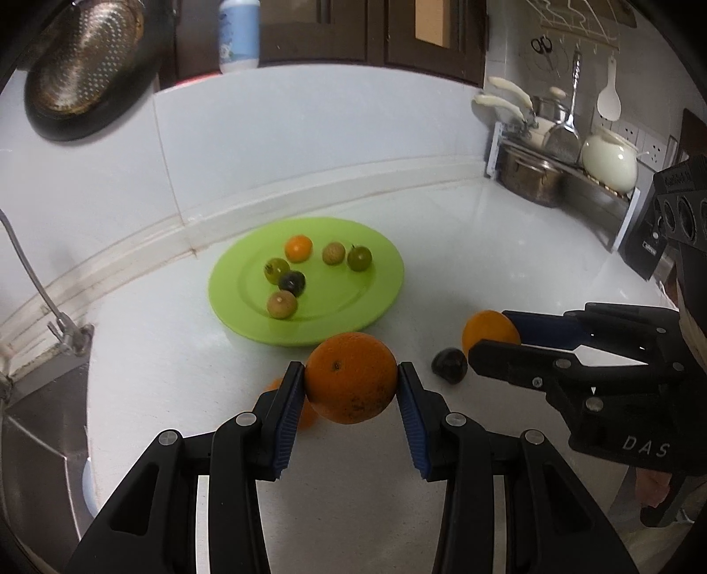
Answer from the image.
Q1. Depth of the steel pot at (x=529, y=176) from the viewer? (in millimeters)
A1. 486

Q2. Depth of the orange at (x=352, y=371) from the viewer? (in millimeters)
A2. 101

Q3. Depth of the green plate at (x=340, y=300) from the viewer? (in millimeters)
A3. 271

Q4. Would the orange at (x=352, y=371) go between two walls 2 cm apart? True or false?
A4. false

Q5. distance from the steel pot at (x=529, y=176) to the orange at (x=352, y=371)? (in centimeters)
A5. 65.0

